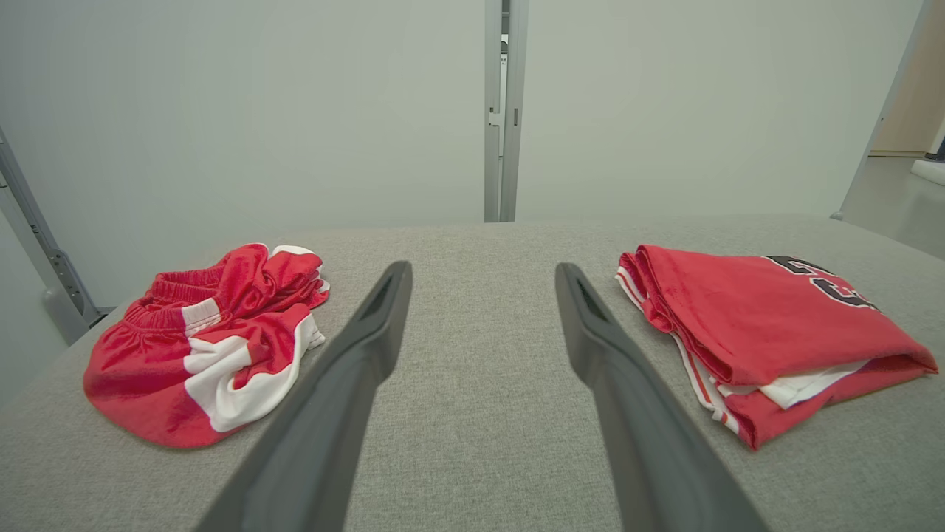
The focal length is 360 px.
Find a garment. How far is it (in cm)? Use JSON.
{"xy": [192, 372], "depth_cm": 23.2}
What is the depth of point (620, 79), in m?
0.756
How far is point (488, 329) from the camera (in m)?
0.313
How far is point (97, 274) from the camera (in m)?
0.833
